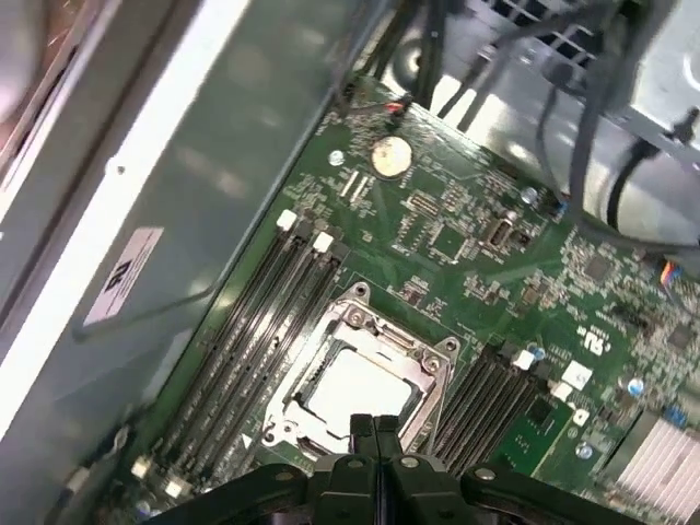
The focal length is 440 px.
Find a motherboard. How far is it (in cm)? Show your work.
Location: (411, 281)
Edges: (208, 314), (688, 314)
Size in the image = 688 − 208 = 480 px
Physical size ≈ 25.3 cm
Depth = focal length × physical size / size in the image = 440 × 25.3 / 480 = 23.2 cm
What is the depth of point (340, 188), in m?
0.224
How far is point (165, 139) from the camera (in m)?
0.077
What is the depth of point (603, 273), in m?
0.225
